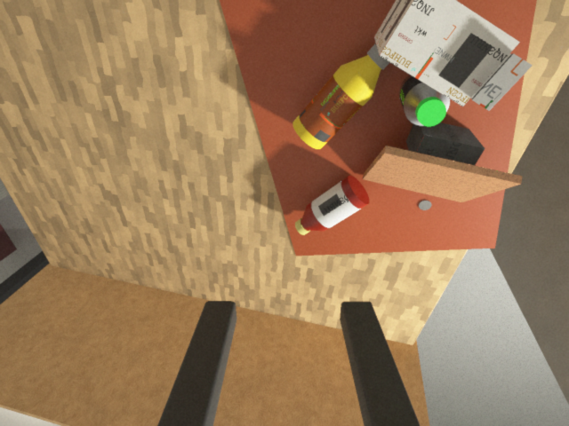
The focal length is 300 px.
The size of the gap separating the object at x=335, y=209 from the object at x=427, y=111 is 13 cm.
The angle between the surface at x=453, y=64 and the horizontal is 0°.
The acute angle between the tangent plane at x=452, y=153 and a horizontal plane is 0°.
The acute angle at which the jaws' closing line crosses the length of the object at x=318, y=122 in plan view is 51°.
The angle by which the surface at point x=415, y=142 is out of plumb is 1°.
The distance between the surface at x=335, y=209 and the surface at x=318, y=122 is 15 cm.
